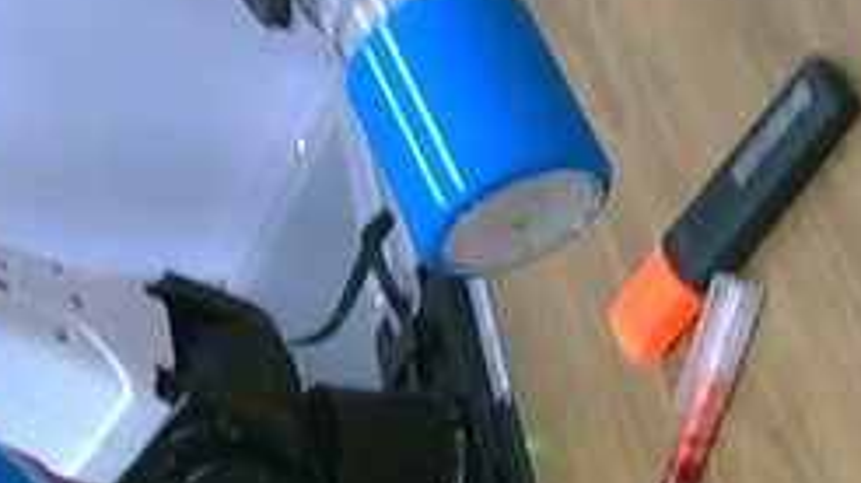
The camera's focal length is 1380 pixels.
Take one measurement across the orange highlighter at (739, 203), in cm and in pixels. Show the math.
True span ~ 10.6 cm
Edges: (624, 348), (843, 75)
Apparent span = sqrt((843 - 624)**2 + (348 - 75)**2) = 350 px
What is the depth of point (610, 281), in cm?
48.1
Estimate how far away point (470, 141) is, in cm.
17.3
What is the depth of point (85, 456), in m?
0.486
